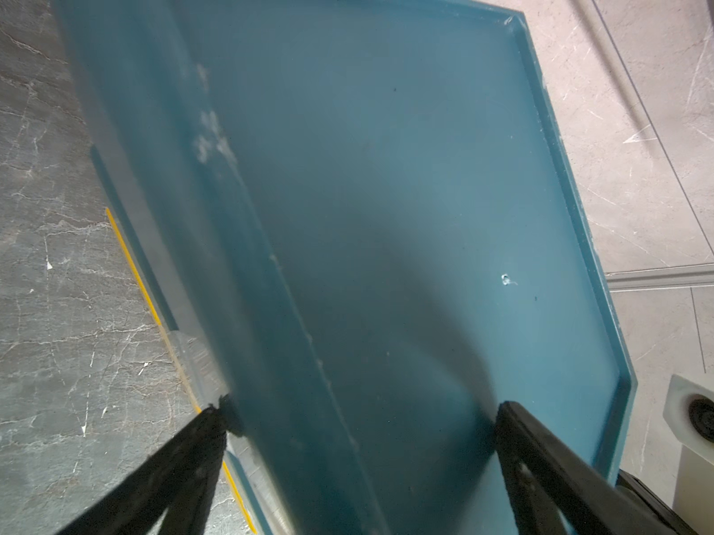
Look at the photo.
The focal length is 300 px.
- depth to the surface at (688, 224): 52 centimetres
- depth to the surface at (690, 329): 63 centimetres
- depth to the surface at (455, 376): 9 centimetres
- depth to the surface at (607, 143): 42 centimetres
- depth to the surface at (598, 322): 16 centimetres
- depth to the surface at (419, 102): 10 centimetres
